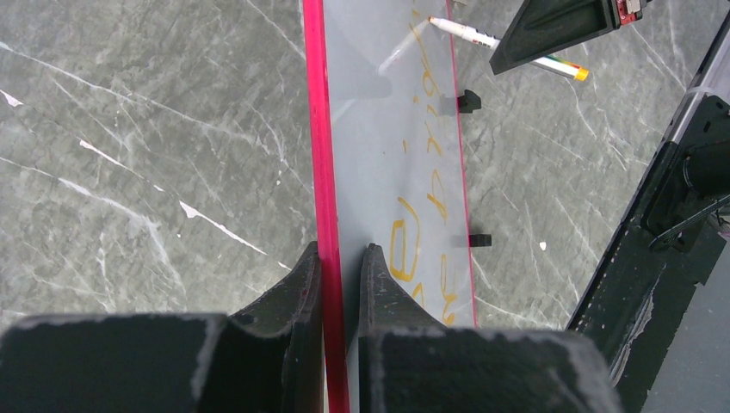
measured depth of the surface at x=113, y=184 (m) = 0.361
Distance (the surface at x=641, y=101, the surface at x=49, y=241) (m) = 0.678
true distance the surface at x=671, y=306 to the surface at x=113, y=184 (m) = 0.636
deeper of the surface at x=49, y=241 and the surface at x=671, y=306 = surface at x=671, y=306
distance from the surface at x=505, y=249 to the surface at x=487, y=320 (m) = 0.081
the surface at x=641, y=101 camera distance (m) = 0.461
